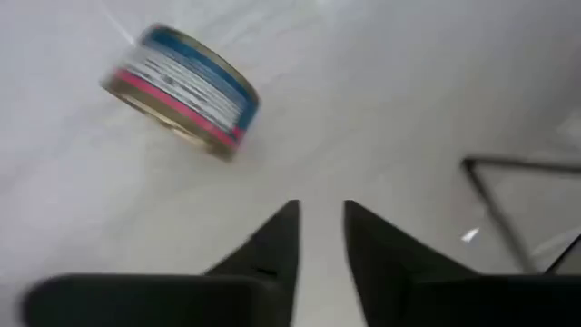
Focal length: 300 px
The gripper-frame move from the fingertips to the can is 7 centimeters left, 5 centimeters up and 6 centimeters forward.
